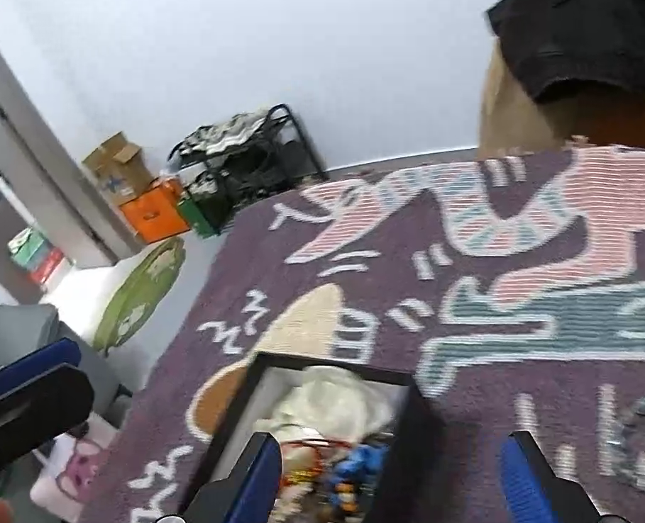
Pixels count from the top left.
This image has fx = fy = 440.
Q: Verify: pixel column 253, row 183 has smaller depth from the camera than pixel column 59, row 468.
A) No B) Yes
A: A
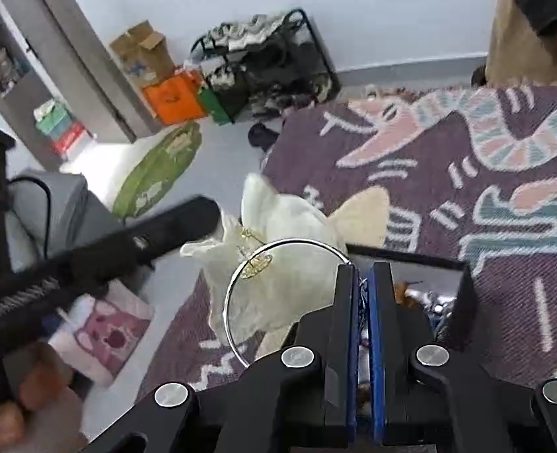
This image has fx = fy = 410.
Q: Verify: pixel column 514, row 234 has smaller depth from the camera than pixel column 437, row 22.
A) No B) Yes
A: B
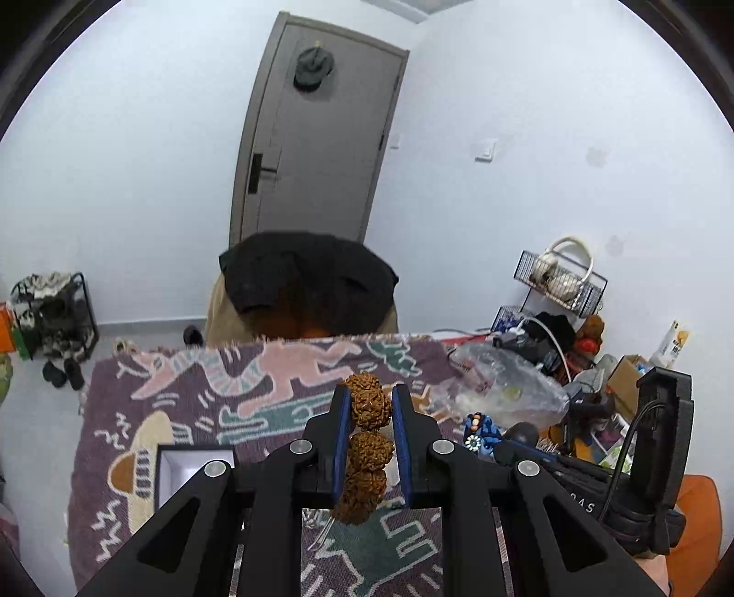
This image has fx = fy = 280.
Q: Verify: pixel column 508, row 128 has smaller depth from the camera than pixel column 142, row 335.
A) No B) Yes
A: B
